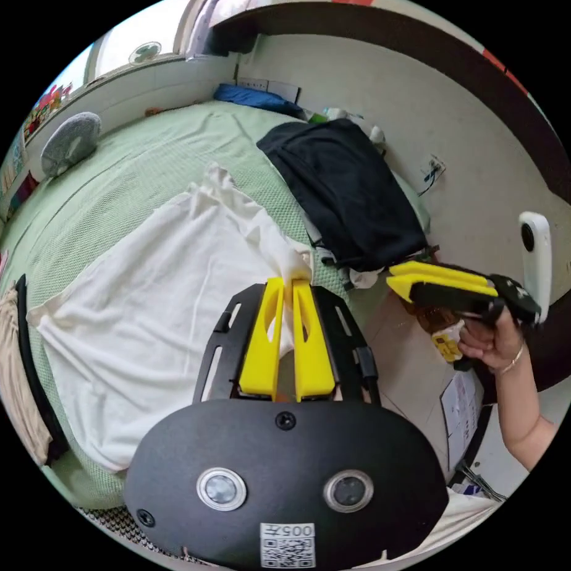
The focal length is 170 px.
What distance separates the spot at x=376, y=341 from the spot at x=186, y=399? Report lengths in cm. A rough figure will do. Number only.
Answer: 96
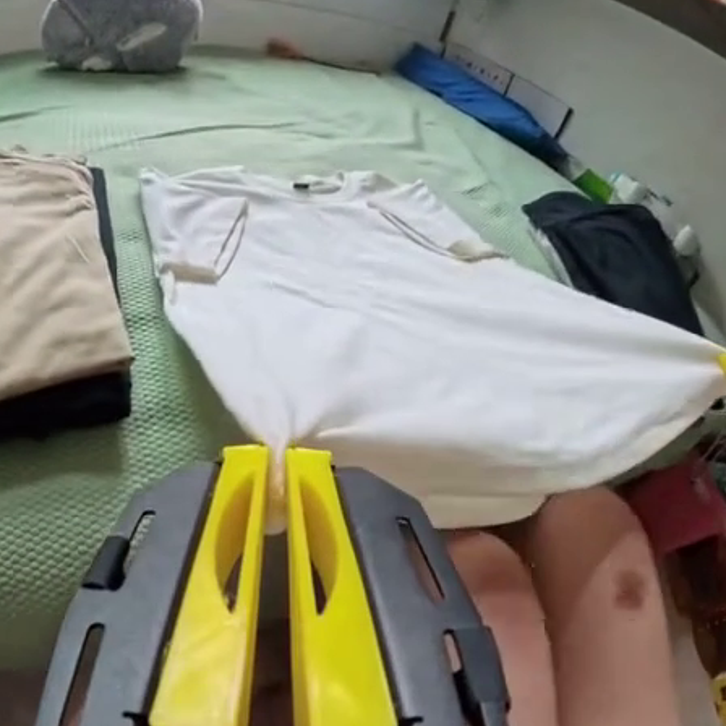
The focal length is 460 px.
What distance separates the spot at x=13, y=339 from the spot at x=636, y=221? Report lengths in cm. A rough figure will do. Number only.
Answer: 105
